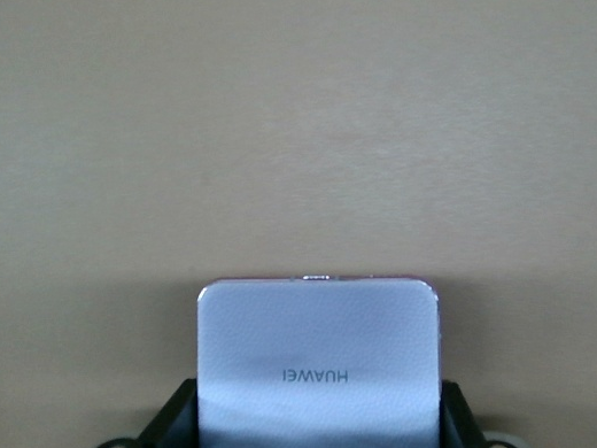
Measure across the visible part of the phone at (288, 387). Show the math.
True size ≈ 7.1 cm
Endpoints: (199, 387), (440, 387)
Apparent size = 440 − 199 = 241 px
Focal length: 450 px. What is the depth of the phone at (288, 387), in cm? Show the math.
Depth = focal length × true size / apparent size = 450 × 7.1 / 241 = 13.3 cm
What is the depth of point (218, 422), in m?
0.131
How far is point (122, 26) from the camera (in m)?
0.154
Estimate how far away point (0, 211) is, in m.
0.155
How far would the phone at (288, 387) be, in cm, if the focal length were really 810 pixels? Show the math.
Depth = focal length × true size / apparent size = 810 × 7.1 / 241 = 23.9 cm
